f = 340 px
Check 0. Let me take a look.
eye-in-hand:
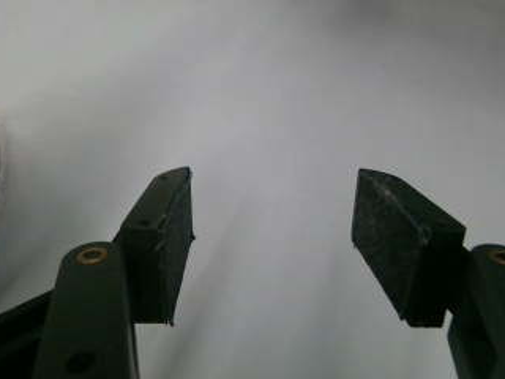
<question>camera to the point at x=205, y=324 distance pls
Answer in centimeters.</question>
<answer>15.1 centimetres</answer>
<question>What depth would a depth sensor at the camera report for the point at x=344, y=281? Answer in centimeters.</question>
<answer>17.2 centimetres</answer>
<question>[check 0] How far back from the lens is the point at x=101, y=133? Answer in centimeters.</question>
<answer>17.5 centimetres</answer>
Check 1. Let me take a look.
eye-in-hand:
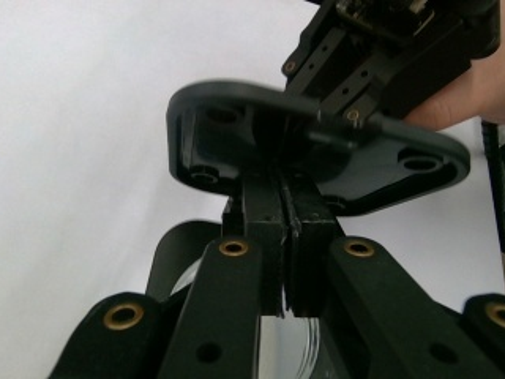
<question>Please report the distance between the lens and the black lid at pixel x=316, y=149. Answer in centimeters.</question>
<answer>9.2 centimetres</answer>
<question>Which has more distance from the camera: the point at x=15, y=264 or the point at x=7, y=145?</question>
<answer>the point at x=7, y=145</answer>
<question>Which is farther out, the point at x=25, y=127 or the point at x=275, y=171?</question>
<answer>the point at x=25, y=127</answer>
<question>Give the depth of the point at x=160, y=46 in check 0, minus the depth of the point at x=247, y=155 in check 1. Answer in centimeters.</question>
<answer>10.5 centimetres</answer>
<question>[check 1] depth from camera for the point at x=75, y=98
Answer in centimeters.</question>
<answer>24.4 centimetres</answer>
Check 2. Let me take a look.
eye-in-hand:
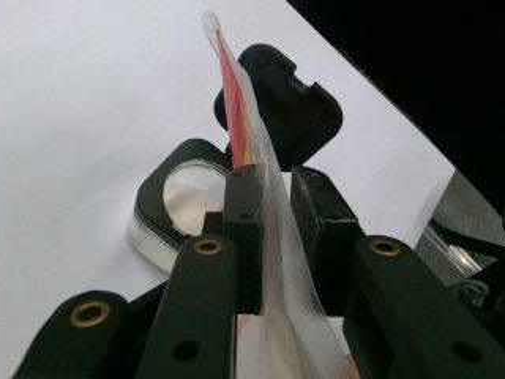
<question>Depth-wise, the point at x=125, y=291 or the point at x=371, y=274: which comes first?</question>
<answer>the point at x=371, y=274</answer>
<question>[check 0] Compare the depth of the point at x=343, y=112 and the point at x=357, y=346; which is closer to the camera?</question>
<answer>the point at x=357, y=346</answer>
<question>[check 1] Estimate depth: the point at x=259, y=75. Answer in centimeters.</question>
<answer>29.6 centimetres</answer>
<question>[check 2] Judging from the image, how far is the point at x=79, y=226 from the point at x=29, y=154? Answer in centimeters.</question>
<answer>7.3 centimetres</answer>
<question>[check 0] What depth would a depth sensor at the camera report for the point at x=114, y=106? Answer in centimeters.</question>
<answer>18.3 centimetres</answer>
